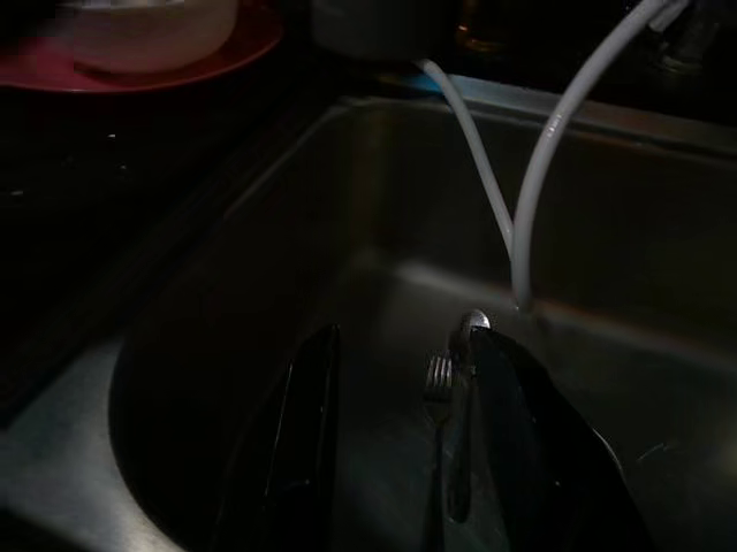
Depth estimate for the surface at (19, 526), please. Approx. 145 millimetres
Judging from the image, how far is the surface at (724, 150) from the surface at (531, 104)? Approx. 148 millimetres
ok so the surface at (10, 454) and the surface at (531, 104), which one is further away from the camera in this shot The surface at (531, 104)
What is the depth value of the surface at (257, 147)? Approx. 304 millimetres
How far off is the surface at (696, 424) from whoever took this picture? Approx. 412 millimetres
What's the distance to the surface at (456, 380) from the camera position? Approx. 427 millimetres
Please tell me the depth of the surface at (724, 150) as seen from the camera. Approx. 351 millimetres
